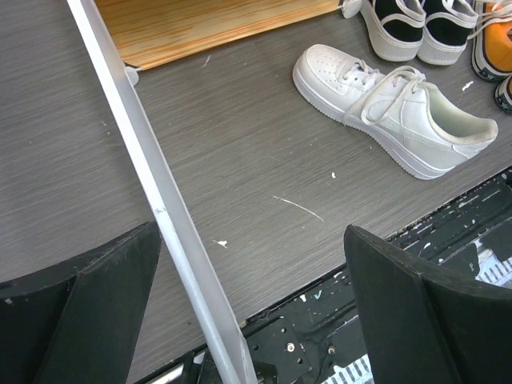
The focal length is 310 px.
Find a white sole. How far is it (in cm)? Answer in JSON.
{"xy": [392, 50], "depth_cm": 50.3}
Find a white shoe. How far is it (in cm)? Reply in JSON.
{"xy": [427, 135], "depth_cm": 39.9}
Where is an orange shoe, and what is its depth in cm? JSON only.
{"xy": [493, 35], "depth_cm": 52.6}
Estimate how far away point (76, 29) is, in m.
0.489
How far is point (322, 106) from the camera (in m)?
0.475
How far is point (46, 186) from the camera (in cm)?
41.4
